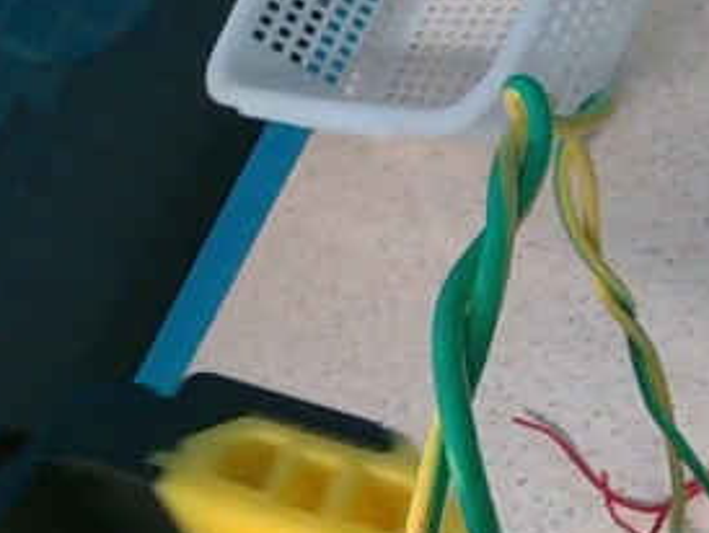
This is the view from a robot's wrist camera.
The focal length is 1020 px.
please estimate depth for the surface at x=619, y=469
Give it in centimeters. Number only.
43.8
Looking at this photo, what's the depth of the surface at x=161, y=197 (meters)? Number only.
0.758
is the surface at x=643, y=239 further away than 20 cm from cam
yes
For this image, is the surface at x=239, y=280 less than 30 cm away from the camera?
no
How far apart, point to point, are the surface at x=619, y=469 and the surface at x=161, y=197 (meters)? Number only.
0.434
